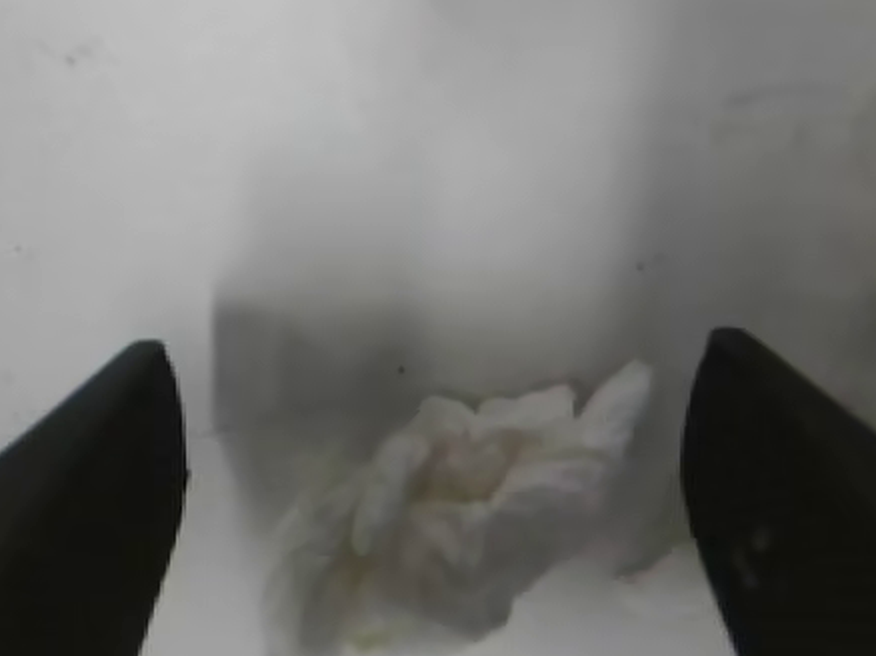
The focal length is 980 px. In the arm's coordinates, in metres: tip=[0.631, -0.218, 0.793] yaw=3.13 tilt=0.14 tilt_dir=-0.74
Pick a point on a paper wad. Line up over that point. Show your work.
Paper wad: pixel (453, 521)
Where the gripper would land: (441, 393)
Offset right in the picture ≈ 0.002 m
Offset up in the picture ≈ -0.015 m
Picture right, in the arm's axes = (cos(yaw), sin(yaw)) = (cos(3.13), sin(3.13)) = (-1.000, 0.012)
Picture up, in the arm's axes = (-sin(yaw), cos(yaw)) = (-0.012, -1.000)
Move = offset right × picture right + offset up × picture up = 0.002 × (-1.000, 0.012) + (-0.015) × (-0.012, -1.000) = (-0.002, 0.015) m
Target = tip + move = (0.631, -0.218) + (-0.002, 0.015) = (0.629, -0.203) m
Distance to move = √((-0.002)² + 0.015²) = 0.015 m
Lined up before moving (within 0.02 m)? 0.015 < 0.02, so yes
